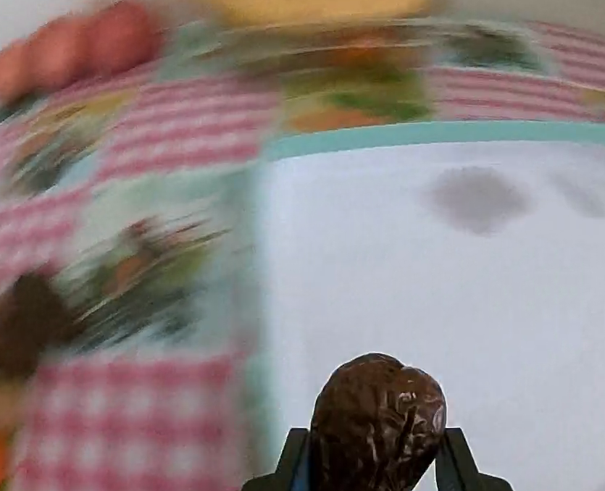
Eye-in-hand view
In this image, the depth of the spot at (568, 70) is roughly 33.8 cm.
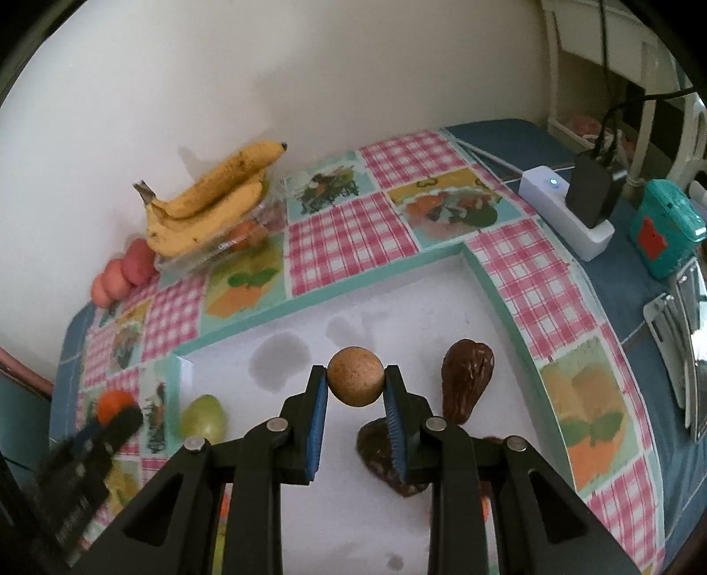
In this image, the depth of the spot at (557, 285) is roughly 18.2 cm.
